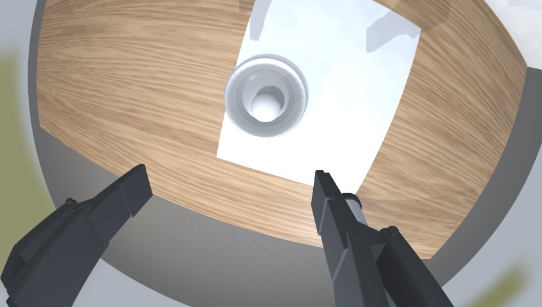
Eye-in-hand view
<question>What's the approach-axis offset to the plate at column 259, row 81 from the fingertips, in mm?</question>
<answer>293</answer>
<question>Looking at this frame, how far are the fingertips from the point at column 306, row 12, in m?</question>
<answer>0.361</answer>
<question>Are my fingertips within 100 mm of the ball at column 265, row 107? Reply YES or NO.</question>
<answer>NO</answer>
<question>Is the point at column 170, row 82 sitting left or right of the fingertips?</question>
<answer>left</answer>
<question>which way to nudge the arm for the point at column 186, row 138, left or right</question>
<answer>left</answer>
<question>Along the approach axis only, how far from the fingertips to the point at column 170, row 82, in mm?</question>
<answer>310</answer>
